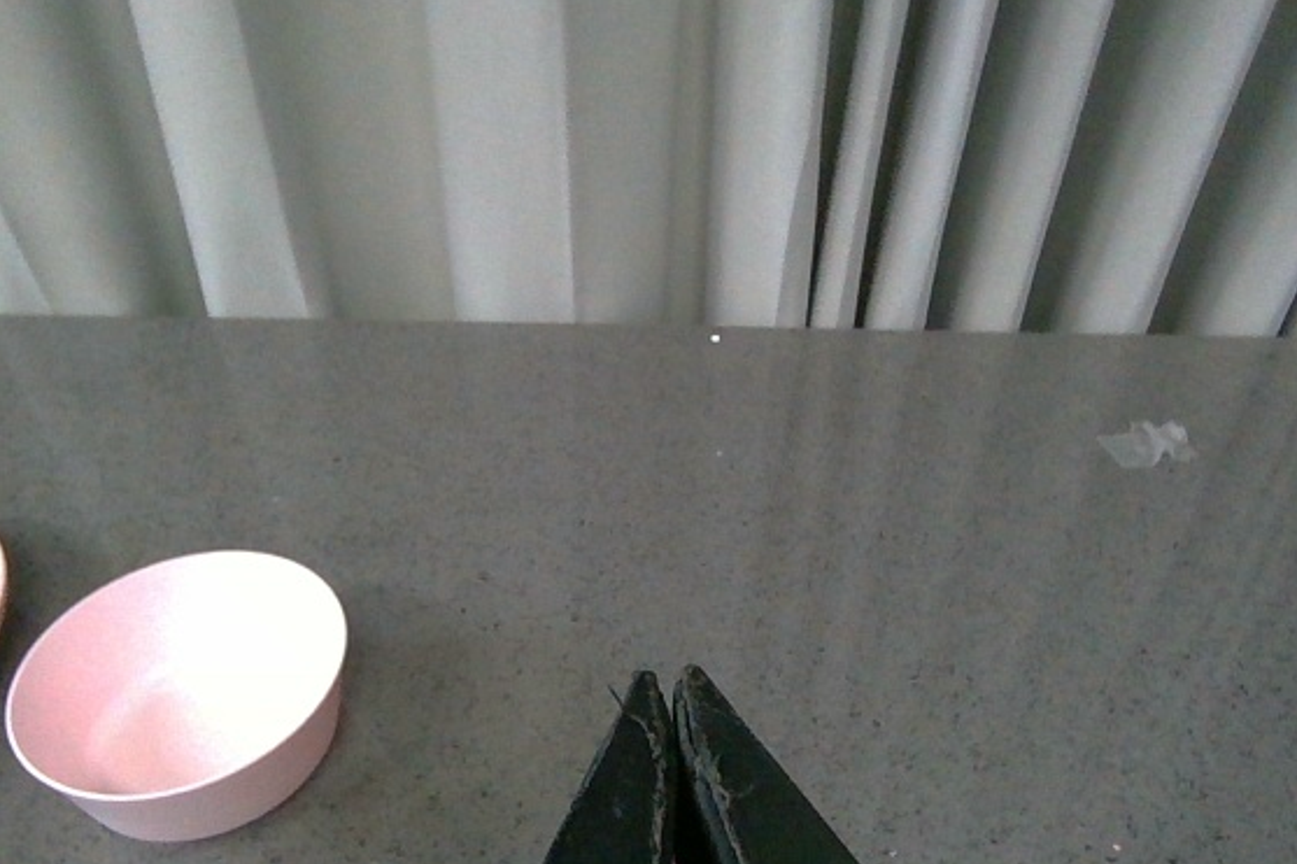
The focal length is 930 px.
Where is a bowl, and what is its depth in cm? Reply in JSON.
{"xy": [171, 706], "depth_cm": 37.2}
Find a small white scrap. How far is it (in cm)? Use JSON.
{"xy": [1144, 441], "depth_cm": 54.6}
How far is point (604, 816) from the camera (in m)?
0.07
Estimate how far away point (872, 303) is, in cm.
66.0
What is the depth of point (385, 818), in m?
0.34
